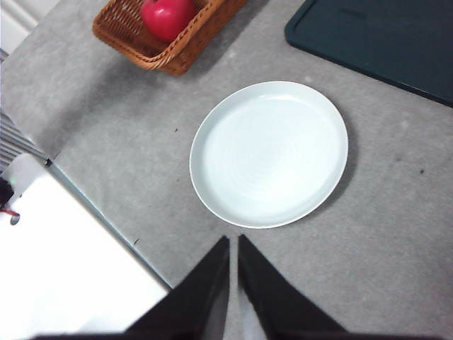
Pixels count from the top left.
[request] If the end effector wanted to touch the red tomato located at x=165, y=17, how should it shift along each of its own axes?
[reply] 0.094 m to the left, 0.108 m up, 0.399 m forward
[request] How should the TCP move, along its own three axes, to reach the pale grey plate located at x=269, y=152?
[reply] 0.044 m to the right, 0.047 m down, 0.257 m forward
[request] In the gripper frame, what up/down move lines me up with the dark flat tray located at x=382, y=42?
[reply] 0.074 m up
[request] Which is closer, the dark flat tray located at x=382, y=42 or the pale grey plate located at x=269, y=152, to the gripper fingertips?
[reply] the pale grey plate
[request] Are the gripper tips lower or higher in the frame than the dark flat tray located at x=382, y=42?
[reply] lower
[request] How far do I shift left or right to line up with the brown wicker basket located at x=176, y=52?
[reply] 0.073 m to the left
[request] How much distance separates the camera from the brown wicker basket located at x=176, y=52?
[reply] about 0.420 m
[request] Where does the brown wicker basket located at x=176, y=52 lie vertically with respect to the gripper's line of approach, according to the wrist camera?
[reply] 0.062 m up
